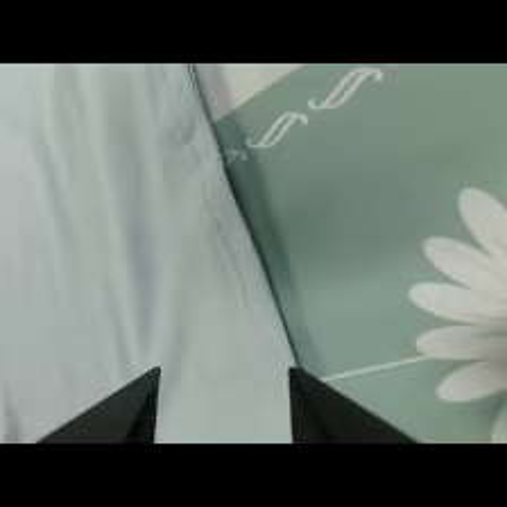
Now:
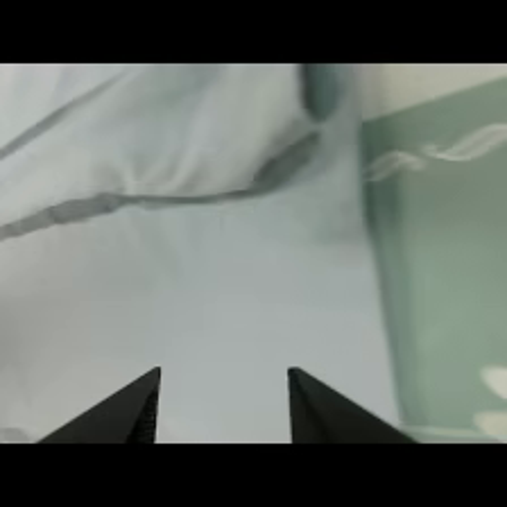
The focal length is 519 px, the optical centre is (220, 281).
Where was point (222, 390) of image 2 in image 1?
[183, 388]
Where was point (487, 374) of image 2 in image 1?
[407, 294]
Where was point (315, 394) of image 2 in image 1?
on the gripper
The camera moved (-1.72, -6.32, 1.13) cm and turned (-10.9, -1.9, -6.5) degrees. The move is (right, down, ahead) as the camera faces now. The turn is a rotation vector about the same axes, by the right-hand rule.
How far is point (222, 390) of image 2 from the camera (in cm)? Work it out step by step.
Same point in image 1: (183, 388)
Lens distortion: small
With the camera's turn undone = (183, 388) rotated by (10.9, 1.9, 6.5) degrees = (195, 284)
Disparity in y = 284 - 390 = -106 px
Pixels from centre = 284 - 281 = 3 px
Depth = (focal length * move down - pixels from centre * move ahead) / disparity = (519 * (-6.32) - 3 * 1.13) / (-106) = (-3280.08 - 3.39) / (-106) = -3283.47 / (-106) = 31.0 cm
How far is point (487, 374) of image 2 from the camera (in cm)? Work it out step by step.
Same point in image 1: (407, 294)
Lens distortion: small
With the camera's turn undone = (407, 294) rotated by (10.9, 1.9, 6.5) degrees = (432, 217)
Disparity in y = 217 - 374 = -157 px
Pixels from centre = 217 - 281 = -64 px
Depth = (focal length * move down - pixels from centre * move ahead) / disparity = (519 * (-6.32) - (-64) * 1.13) / (-157) = (-3280.08 - (-72.32)) / (-157) = -3207.76 / (-157) = 20.4 cm
